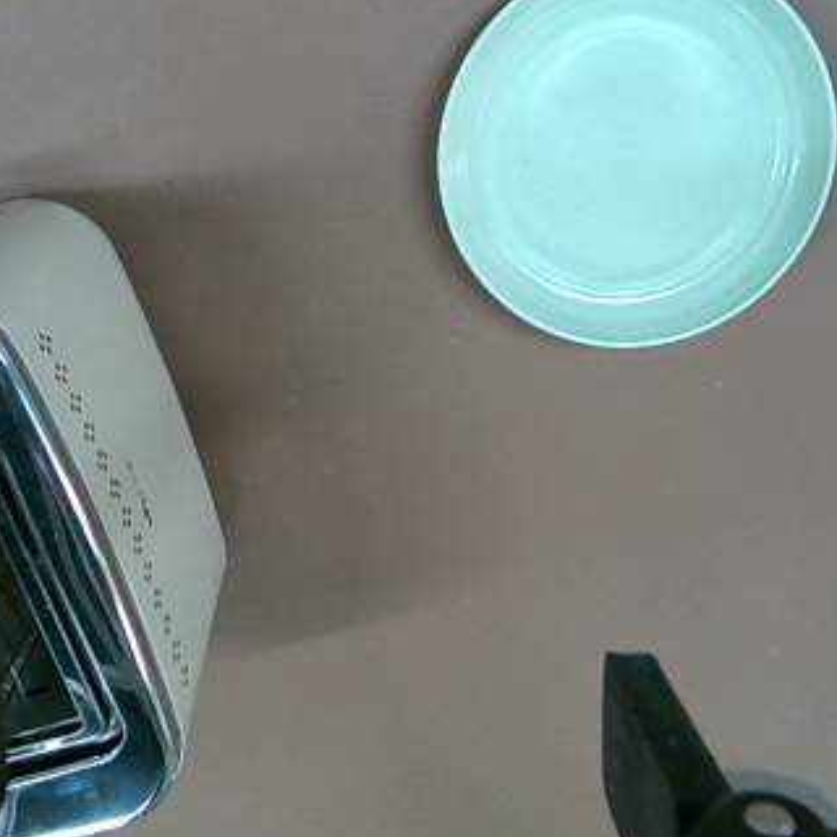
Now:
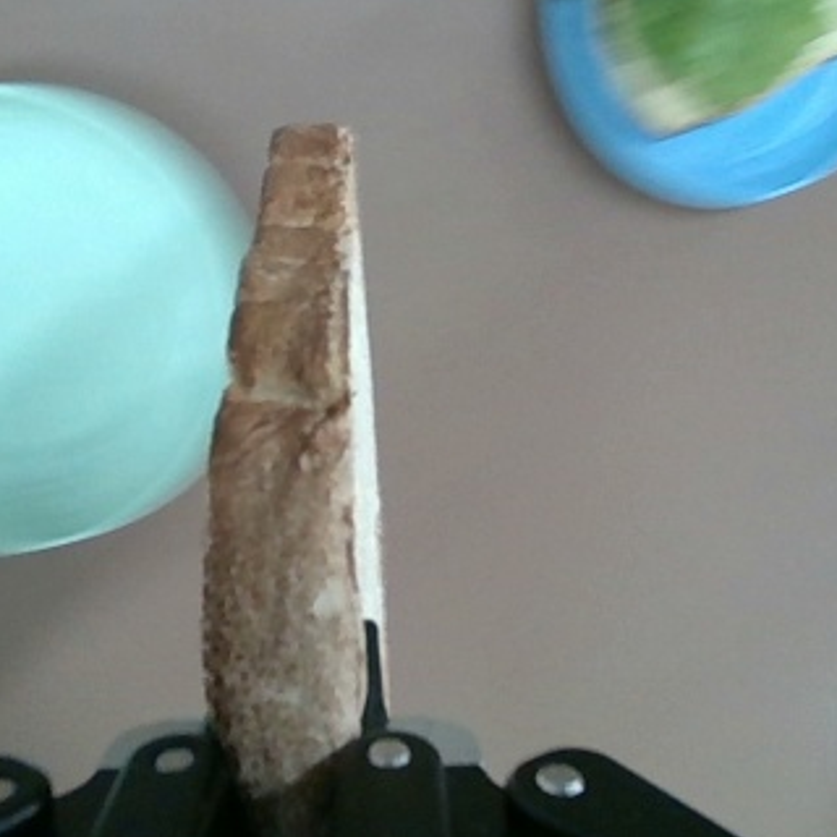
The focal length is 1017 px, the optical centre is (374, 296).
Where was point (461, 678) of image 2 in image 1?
[818, 607]
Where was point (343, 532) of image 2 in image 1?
moved
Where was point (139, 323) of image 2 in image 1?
[727, 197]
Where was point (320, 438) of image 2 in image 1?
moved
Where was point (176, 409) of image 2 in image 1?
[723, 278]
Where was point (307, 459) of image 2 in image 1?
moved
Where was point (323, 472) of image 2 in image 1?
moved
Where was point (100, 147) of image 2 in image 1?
[772, 43]
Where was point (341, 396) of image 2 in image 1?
moved
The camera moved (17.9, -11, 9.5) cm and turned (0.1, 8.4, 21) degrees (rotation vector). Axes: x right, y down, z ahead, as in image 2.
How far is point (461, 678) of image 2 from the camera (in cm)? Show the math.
Same point in image 1: (818, 607)
Lens distortion: small
Corrected for the turn = (818, 607) rotated by (-0.1, -8.4, -21) degrees = (729, 448)
Disparity in x = 729 - 461 = 268 px
Pixels from centre = 729 - 374 = 355 px
Depth = (focal length · move right - pixels from centre · move ahead) / disparity = (1017 · 17.9 - 355 · 9.5) / 268 = (18204.3 - 3372.5) / 268 = 14831.8 / 268 = 55.3 cm
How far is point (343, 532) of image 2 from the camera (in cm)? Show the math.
Same point in image 1: it moved, so can't triangulate
Estimated depth ≈ 11.8 cm
